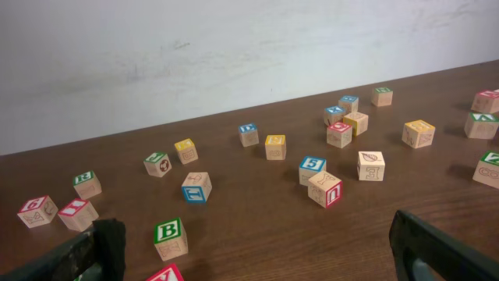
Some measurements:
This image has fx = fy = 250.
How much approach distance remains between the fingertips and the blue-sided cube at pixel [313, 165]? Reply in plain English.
Estimated 9.0 in.
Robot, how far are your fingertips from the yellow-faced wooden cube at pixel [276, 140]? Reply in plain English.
The gap is 12.9 in.
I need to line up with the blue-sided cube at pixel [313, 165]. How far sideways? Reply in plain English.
Roughly 3.4 in to the right.
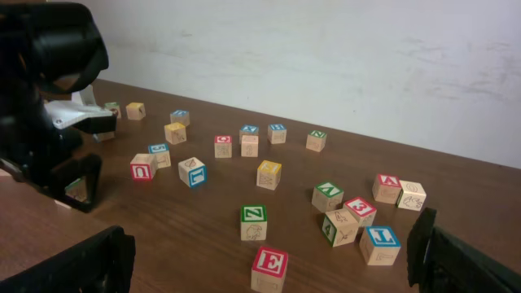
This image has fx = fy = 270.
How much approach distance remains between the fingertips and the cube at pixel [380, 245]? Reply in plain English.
Estimated 5.6 in.
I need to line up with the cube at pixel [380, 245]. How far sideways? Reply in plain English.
Roughly 5.2 in to the right.
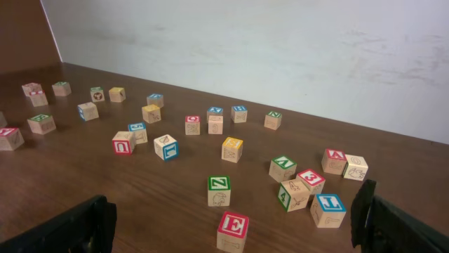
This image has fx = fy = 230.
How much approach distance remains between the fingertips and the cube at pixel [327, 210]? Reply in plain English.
Estimated 5.6 in.
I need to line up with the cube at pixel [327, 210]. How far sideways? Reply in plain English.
Roughly 5.2 in to the right.
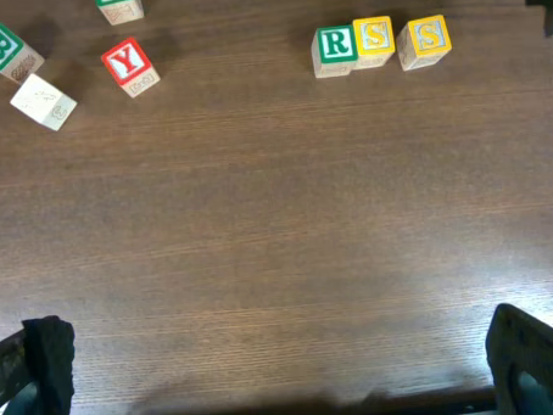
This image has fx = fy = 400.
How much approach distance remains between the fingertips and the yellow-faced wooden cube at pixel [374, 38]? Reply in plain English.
Estimated 10.5 in.
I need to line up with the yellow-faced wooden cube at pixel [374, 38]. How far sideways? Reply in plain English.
Roughly 3.3 in to the right.
